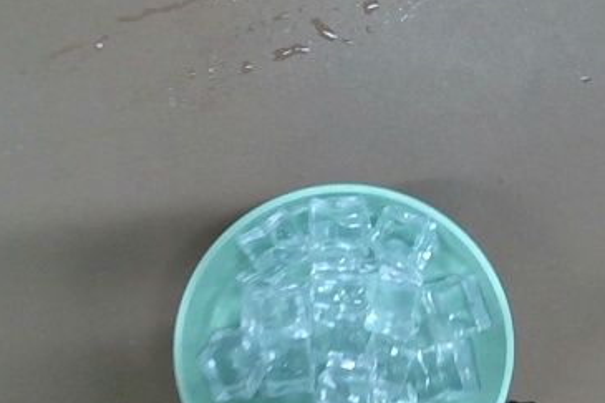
Input: The ice at (x=231, y=364) width? Report lengths in centimetres. Tell me briefly.
Output: The ice at (x=231, y=364): about 2.3cm.
Input: From where this photo was taken, how far away is the ice at (x=231, y=364)? Report lengths in centimetres. Answer in a sentence.
Output: It's roughly 27.1cm from the lens.
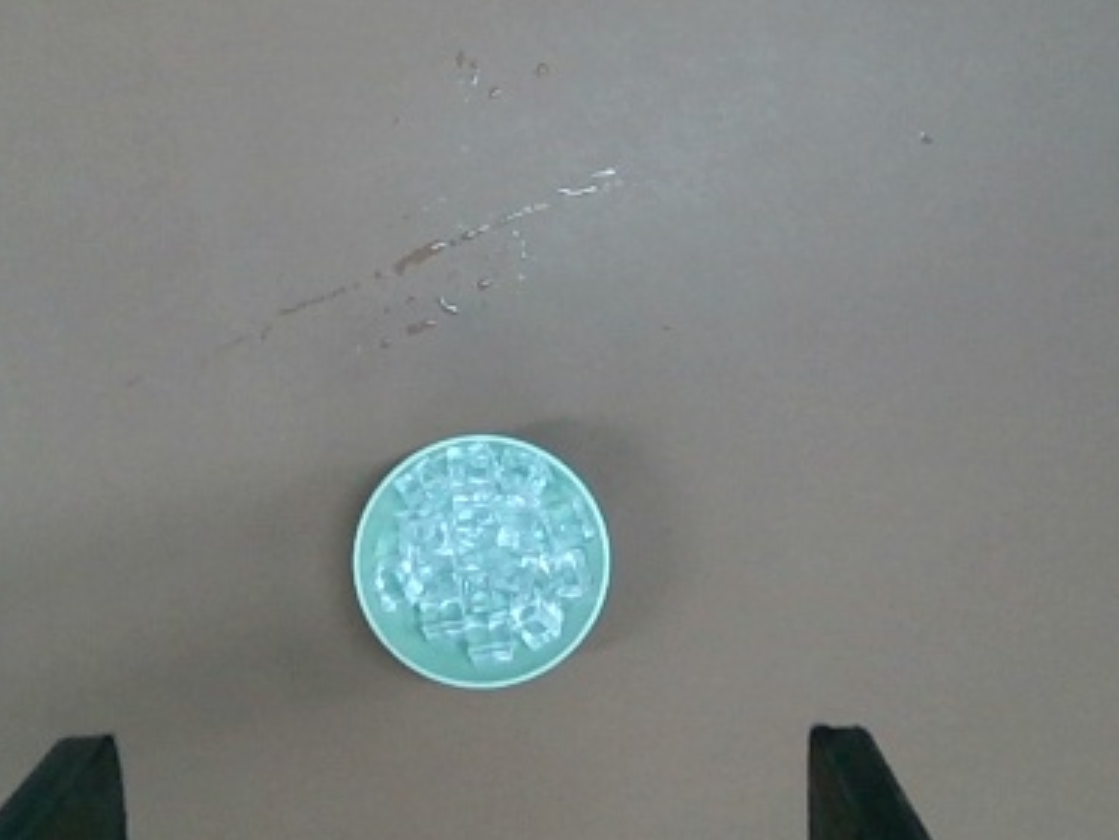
Input: The green bowl at (x=448, y=664) width? Report lengths in centimetres. Tell me briefly.
Output: The green bowl at (x=448, y=664): about 13.6cm.
Input: From where this photo was taken, how far away is the green bowl at (x=448, y=664)? Report lengths in centimetres. Answer in a sentence.
Output: It's roughly 62.2cm from the lens.
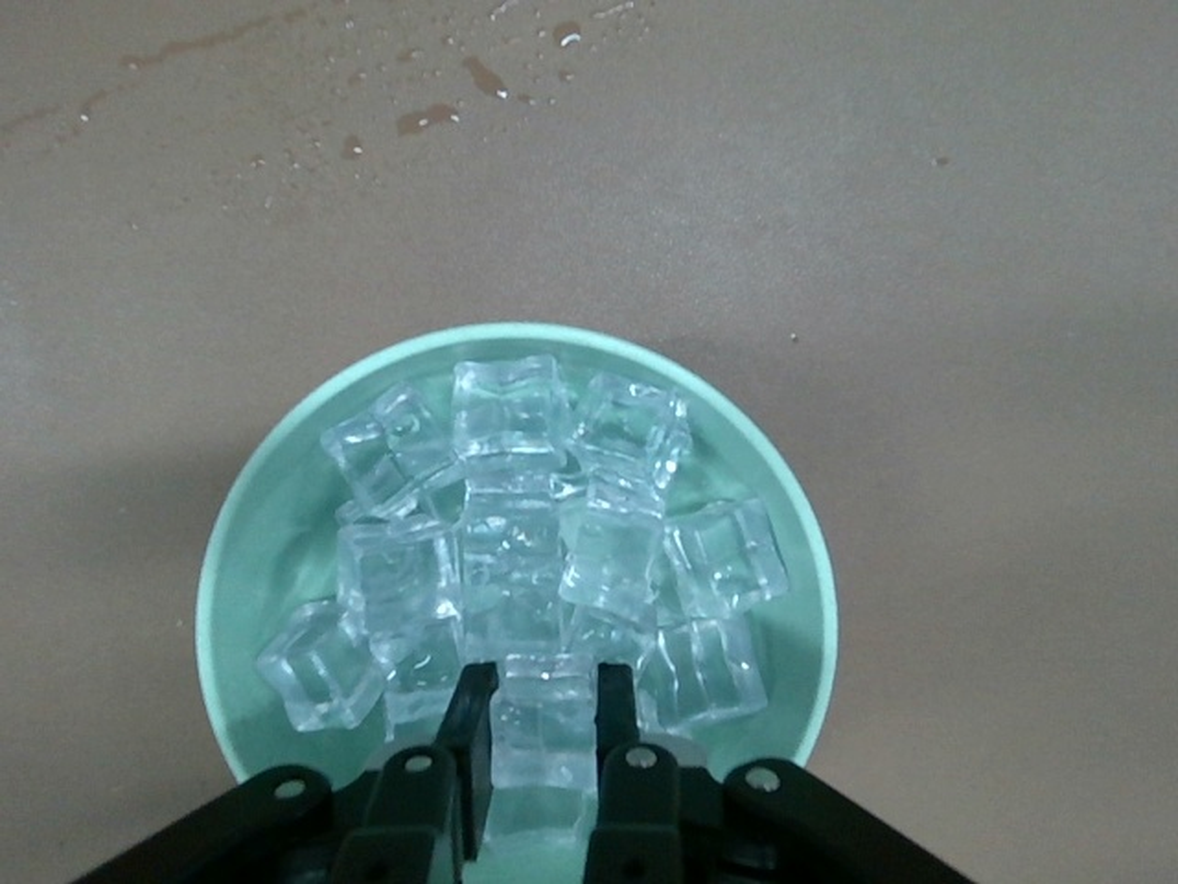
Input: From where this photo was taken, how far away is the green bowl at (x=271, y=544)? Report lengths in centimetres. Answer in a sentence.
Output: It's roughly 15.7cm from the lens.
